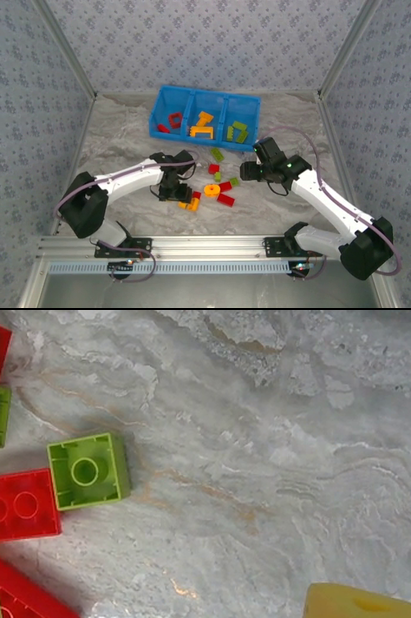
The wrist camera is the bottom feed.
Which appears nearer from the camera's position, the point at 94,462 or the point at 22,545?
the point at 94,462

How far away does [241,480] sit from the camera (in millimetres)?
225

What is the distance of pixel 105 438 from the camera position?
0.685 ft

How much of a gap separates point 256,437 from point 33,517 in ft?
0.37

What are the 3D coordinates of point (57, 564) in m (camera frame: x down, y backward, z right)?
(0.052, -0.234, -0.077)

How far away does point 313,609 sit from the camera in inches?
3.71

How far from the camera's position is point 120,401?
22.8 centimetres

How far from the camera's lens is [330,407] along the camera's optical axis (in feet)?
0.72

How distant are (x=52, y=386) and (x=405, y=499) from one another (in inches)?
6.99

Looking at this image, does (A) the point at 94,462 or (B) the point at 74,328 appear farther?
(B) the point at 74,328

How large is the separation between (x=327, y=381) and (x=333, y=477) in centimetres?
4.4

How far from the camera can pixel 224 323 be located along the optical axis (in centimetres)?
22.2

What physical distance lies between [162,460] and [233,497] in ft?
0.13

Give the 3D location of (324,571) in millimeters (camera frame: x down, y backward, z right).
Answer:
(49, -224, 54)

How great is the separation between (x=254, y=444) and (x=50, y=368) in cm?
11.1

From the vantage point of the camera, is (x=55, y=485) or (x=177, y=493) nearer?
(x=55, y=485)

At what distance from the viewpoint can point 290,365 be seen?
22.1 cm

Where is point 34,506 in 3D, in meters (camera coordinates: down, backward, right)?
(0.020, -0.212, -0.081)

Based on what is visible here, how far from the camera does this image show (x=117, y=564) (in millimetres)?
232

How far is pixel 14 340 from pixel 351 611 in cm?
21.4

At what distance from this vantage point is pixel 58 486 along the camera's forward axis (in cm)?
20.9
